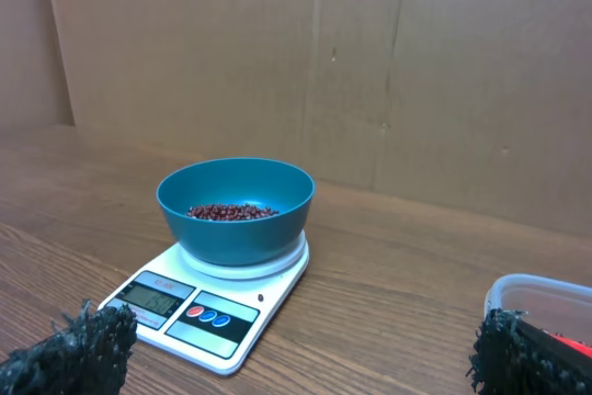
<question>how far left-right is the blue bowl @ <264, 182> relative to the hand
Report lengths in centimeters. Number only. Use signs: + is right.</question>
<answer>-6.1</answer>
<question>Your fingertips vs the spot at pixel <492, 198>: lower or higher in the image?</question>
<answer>lower</answer>
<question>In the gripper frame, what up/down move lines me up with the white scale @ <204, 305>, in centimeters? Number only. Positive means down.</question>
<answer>16.1</answer>
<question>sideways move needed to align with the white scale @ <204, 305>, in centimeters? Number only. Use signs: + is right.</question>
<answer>-10.0</answer>
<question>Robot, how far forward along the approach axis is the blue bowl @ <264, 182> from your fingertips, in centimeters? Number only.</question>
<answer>35.7</answer>
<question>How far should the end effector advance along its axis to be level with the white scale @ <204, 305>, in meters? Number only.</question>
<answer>0.189</answer>
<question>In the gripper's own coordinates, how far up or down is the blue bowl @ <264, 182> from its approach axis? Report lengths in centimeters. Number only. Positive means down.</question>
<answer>10.6</answer>
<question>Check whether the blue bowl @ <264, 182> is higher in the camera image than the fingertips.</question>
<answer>yes</answer>
